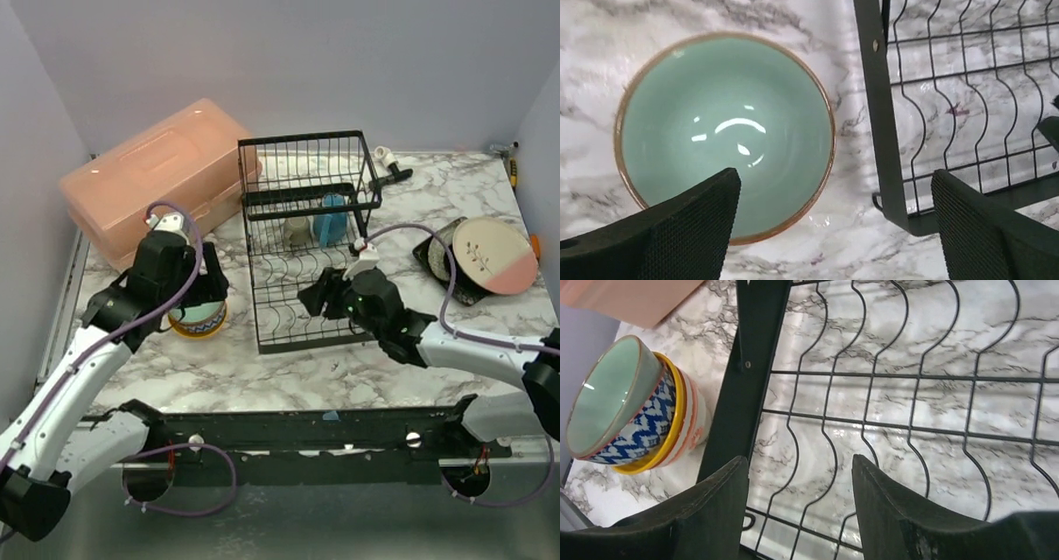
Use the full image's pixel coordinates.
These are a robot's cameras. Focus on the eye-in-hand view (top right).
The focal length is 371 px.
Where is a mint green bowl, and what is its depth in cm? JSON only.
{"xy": [726, 135], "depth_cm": 23.2}
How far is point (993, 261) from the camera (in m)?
0.086
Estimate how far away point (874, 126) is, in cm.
32.1
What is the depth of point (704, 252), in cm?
11.5
